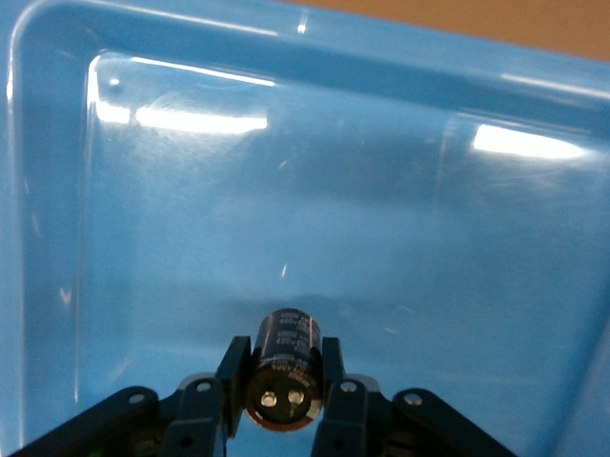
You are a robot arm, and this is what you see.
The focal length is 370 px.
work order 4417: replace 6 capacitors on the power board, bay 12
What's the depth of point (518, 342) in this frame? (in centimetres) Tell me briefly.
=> 20.4 cm or so.
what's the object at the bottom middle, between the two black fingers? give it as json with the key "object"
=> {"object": "capacitor"}
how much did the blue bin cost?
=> can't tell from the photo
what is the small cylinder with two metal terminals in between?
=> it's between the two black gripper fingers.
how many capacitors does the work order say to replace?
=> the work order says to replace 6 capacitors.
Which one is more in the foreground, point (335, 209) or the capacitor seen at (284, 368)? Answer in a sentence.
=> The capacitor seen at (284, 368) is closest.
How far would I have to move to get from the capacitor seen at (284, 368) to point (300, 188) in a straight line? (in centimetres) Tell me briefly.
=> Somewhere around 9.0 cm.
